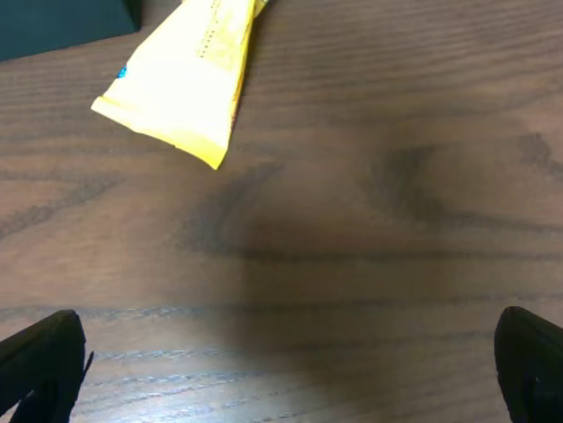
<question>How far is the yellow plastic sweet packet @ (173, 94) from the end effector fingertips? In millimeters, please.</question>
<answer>144 millimeters</answer>
